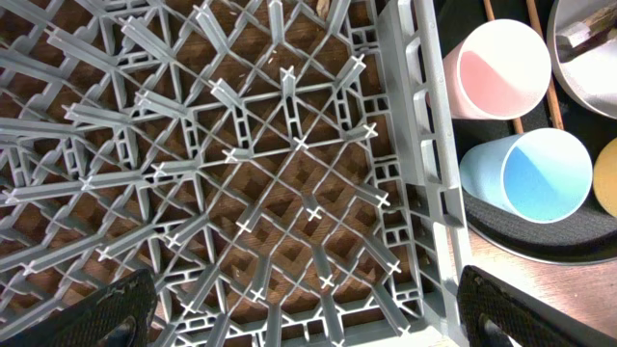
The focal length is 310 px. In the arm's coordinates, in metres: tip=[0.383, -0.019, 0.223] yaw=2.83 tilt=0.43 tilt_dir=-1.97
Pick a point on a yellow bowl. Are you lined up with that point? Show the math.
Yellow bowl: pixel (601, 172)
Where the gripper would land: (298, 200)
Offset right in the picture ≈ 0.316 m
Offset up in the picture ≈ 0.034 m
Picture right, in the arm's axes = (cos(yaw), sin(yaw)) = (cos(2.83), sin(2.83)) = (-0.952, 0.307)
Picture up, in the arm's axes = (-sin(yaw), cos(yaw)) = (-0.307, -0.952)
Move = offset right × picture right + offset up × picture up = 0.316 × (-0.952, 0.307) + 0.034 × (-0.307, -0.952) = (-0.311, 0.065) m
Goal = tip + move = (0.383, -0.019) + (-0.311, 0.065) = (0.072, 0.046) m
Length of the move = √((-0.311)² + 0.065²) = 0.318 m
Lined up (within 0.02 m)? 0.318 ≥ 0.02, so no
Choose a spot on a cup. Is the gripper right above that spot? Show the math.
Cup: pixel (525, 170)
Where the gripper would land: (298, 200)
Offset right in the picture ≈ 0.217 m
Offset up in the picture ≈ 0.035 m
Picture right, in the arm's axes = (cos(yaw), sin(yaw)) = (cos(2.83), sin(2.83)) = (-0.952, 0.307)
Picture up, in the arm's axes = (-sin(yaw), cos(yaw)) = (-0.307, -0.952)
Move = offset right × picture right + offset up × picture up = 0.217 × (-0.952, 0.307) + 0.035 × (-0.307, -0.952) = (-0.217, 0.033) m
Goal = tip + move = (0.383, -0.019) + (-0.217, 0.033) = (0.166, 0.014) m
Length of the move = √((-0.217)² + 0.033²) = 0.219 m
Lined up (within 0.02 m)? 0.219 ≥ 0.02, so no
